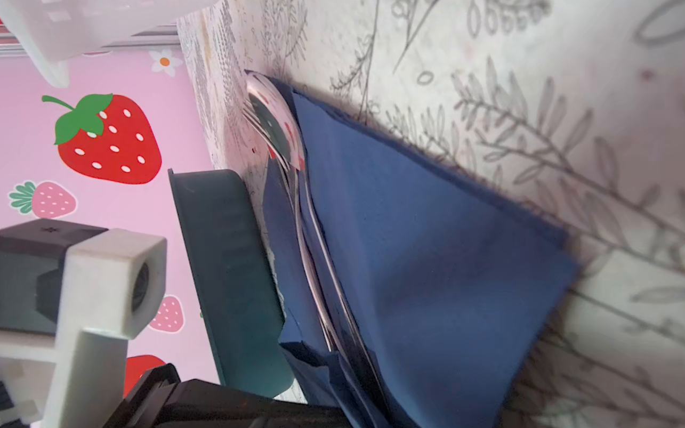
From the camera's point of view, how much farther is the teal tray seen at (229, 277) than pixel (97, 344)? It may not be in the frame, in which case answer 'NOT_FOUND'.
196 mm.
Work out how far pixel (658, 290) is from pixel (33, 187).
898 mm.
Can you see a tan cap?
No.
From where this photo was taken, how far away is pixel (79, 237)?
133 mm.
